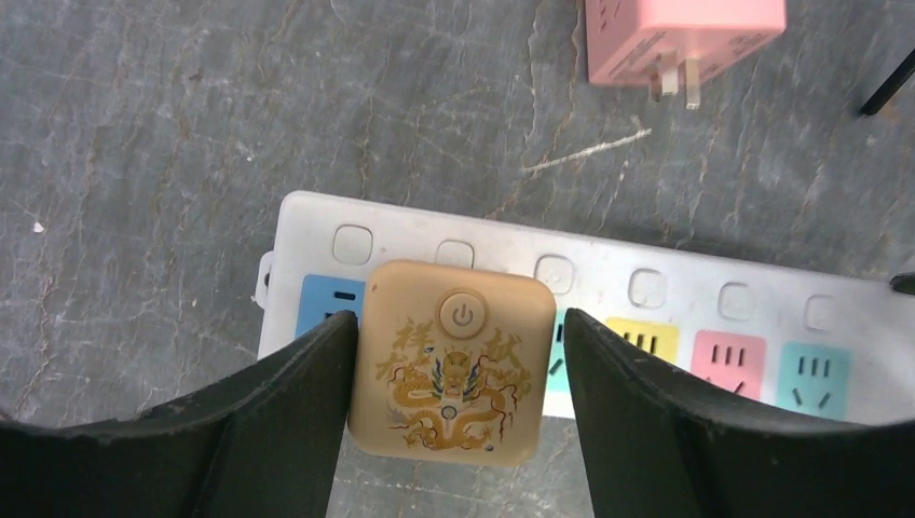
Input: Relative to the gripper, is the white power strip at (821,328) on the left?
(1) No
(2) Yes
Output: (1) No
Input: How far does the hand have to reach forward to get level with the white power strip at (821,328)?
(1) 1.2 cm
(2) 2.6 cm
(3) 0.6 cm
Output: (2) 2.6 cm
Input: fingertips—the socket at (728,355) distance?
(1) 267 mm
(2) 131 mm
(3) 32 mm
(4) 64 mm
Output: (2) 131 mm
